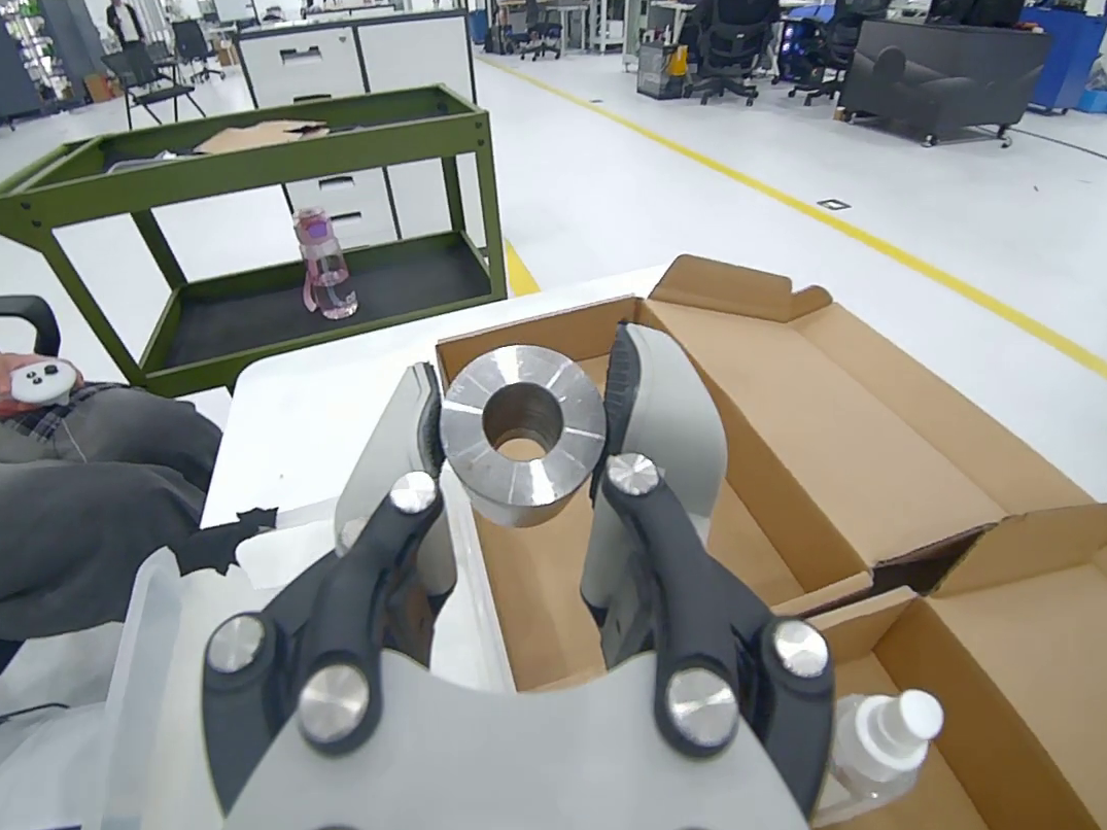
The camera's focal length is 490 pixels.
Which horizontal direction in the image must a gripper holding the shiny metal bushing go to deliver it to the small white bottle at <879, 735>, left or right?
right
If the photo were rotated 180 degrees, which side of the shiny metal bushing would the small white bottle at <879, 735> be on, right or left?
left
